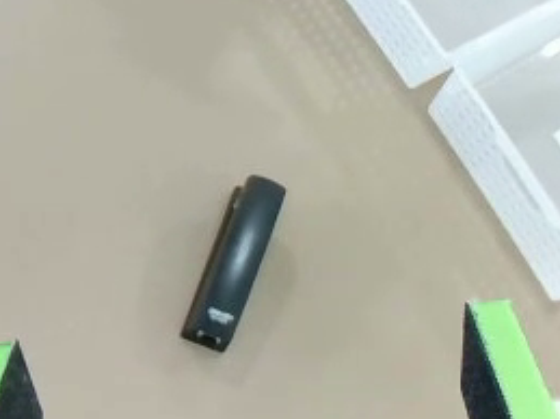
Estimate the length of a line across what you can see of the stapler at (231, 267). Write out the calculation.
True size: about 12.0 cm
Edges: (203, 346), (264, 178)
Apparent size = sqrt((264 - 203)^2 + (346 - 178)^2) = 179 px
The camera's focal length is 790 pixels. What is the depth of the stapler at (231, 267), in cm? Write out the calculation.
Depth = focal length * true size / apparent size = 790 * 12.0 / 179 = 53.0 cm
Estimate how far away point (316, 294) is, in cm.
55.4
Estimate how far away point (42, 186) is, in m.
0.553
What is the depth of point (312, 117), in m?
0.617
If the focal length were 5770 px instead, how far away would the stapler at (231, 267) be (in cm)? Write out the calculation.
Depth = focal length * true size / apparent size = 5770 * 12.0 / 179 = 386.8 cm
